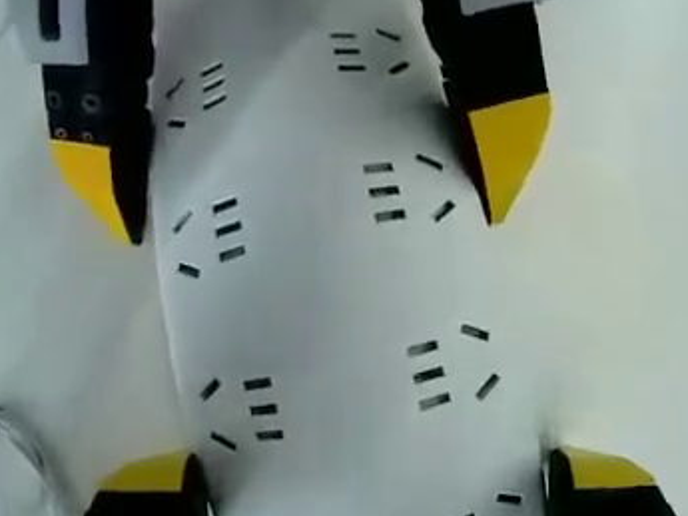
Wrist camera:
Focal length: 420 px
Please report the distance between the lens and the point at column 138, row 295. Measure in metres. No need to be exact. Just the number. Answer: 0.13
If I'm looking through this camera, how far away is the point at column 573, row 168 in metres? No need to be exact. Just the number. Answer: 0.13
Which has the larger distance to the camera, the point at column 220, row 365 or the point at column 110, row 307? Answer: point at column 110, row 307
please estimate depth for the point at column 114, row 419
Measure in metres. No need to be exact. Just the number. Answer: 0.12
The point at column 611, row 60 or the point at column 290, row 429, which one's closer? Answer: point at column 290, row 429
